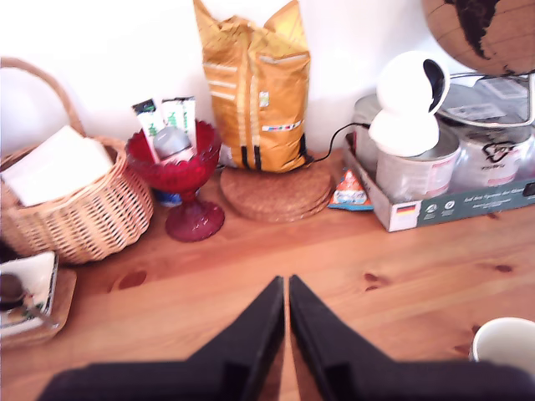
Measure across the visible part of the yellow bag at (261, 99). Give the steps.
True size ≈ 21.6 cm
Endpoints: (250, 22), (273, 171)
Apparent size = sqrt((273 - 250)^2 + (171 - 22)^2) = 151 px
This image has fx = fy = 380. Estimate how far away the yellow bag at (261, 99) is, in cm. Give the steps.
Depth = focal length * true size / apparent size = 380 * 21.6 / 151 = 54.4 cm
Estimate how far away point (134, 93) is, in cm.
56.9
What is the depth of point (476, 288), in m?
0.459
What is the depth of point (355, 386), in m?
0.053
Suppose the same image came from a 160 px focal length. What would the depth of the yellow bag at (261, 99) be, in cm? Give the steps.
Depth = focal length * true size / apparent size = 160 * 21.6 / 151 = 22.9 cm
